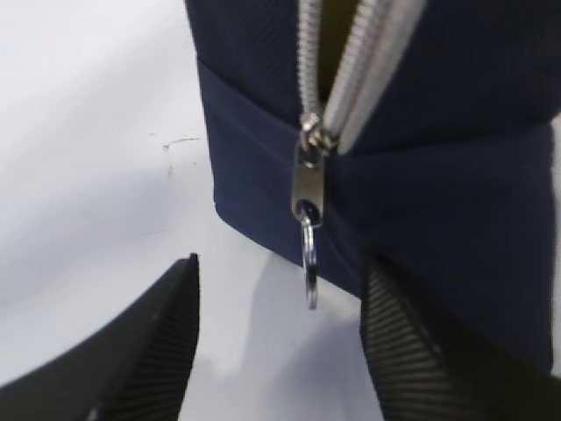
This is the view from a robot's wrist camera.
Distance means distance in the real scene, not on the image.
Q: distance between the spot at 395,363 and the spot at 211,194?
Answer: Approx. 5.7 inches.
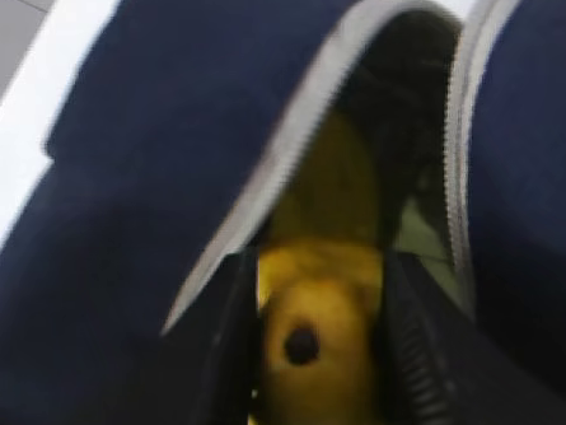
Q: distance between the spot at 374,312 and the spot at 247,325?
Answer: Approx. 1.0 inches.
